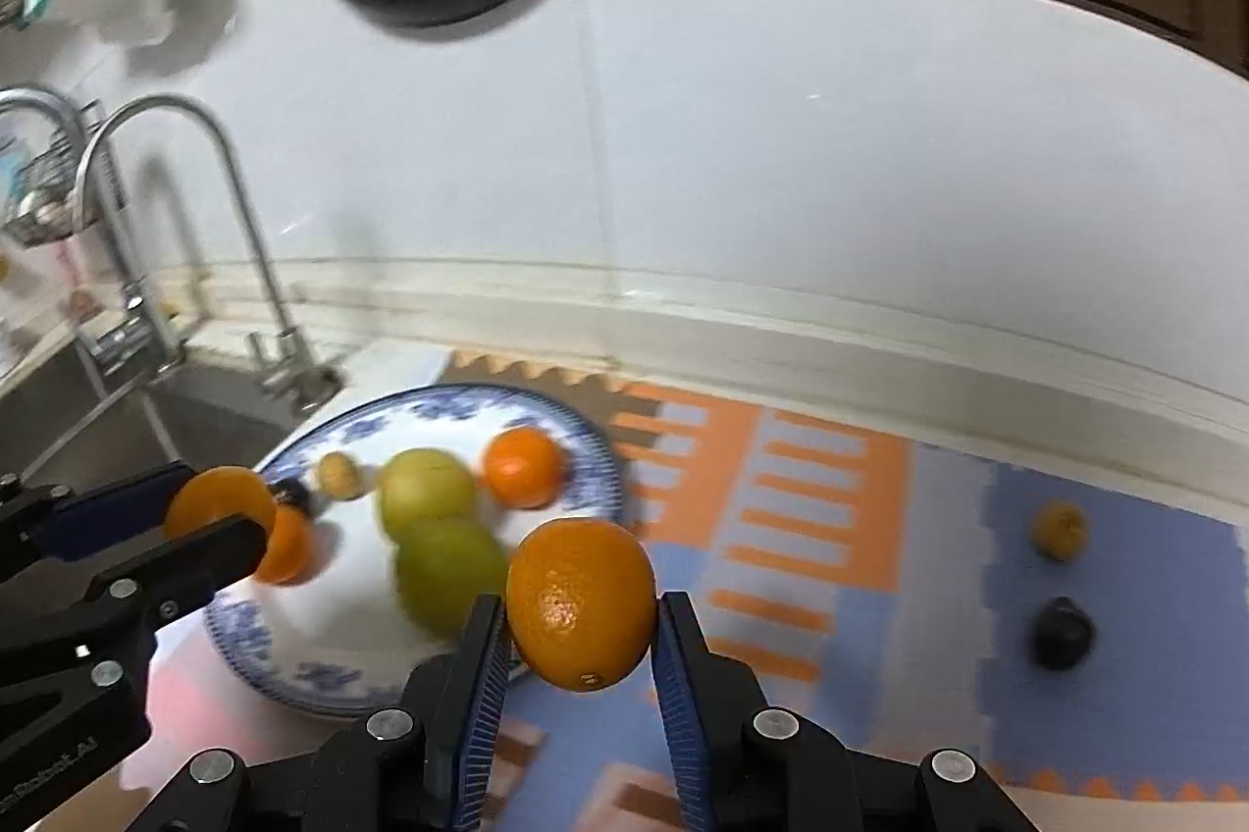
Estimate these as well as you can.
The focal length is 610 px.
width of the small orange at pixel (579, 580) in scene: 1 in
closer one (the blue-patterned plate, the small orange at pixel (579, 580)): the small orange
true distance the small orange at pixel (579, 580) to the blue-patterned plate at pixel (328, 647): 7 in
